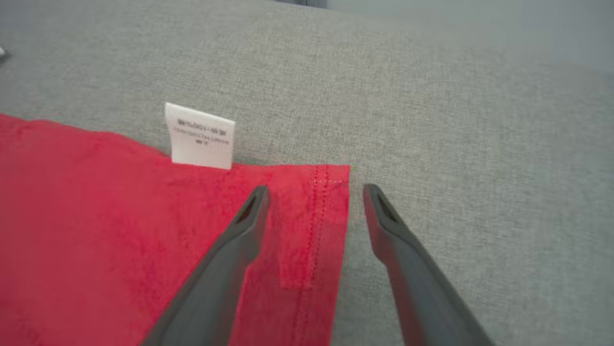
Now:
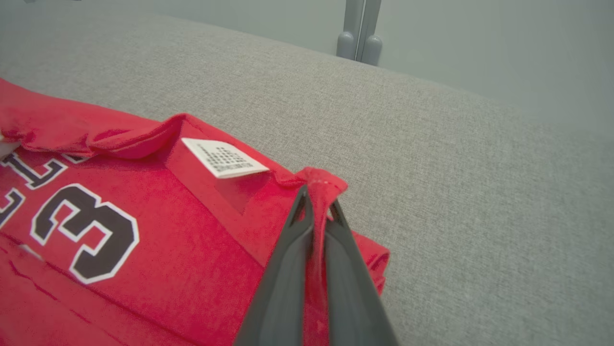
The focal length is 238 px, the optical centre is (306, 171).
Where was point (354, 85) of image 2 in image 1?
[272, 66]
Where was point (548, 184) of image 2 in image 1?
[540, 196]
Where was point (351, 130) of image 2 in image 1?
[269, 162]
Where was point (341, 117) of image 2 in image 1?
[253, 137]
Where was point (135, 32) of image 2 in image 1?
out of view
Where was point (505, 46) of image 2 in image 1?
out of view
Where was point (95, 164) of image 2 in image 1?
out of view
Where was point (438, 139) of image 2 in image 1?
[396, 150]
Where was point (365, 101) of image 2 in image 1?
[288, 96]
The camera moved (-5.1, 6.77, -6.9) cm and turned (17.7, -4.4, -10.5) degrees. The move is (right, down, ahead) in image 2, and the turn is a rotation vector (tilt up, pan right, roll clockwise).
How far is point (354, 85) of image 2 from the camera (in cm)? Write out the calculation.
Match in image 1: (272, 66)
Lens distortion: small
Without the rotation = (272, 66) rotated by (-17.7, 4.4, 10.5) degrees = (304, 143)
Disparity in y = 143 - 85 = 58 px
Pixels from centre = 143 - 171 = -28 px
Depth = (focal length · move down - pixels from centre · move ahead) / disparity = (238 · 6.77 - (-28) · (-6.9)) / 58 = (1611.26 - 193.2) / 58 = 1418.06 / 58 = 24.4 cm
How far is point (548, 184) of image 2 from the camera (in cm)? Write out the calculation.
Match in image 1: (540, 196)
Lens distortion: too large to triangulate
Estimated depth ≈ 17.8 cm
